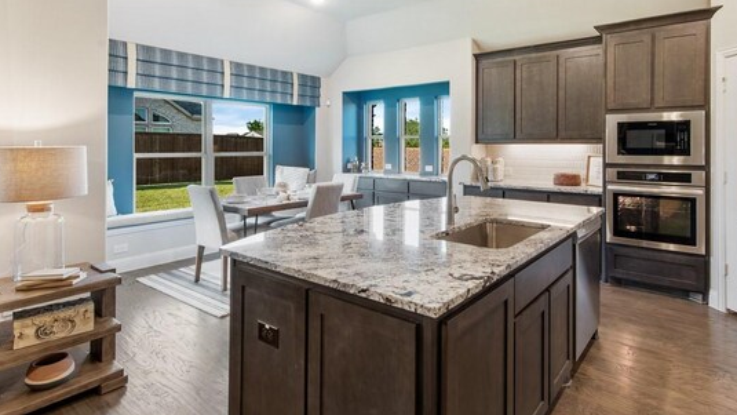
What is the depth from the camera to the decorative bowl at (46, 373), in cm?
233.8
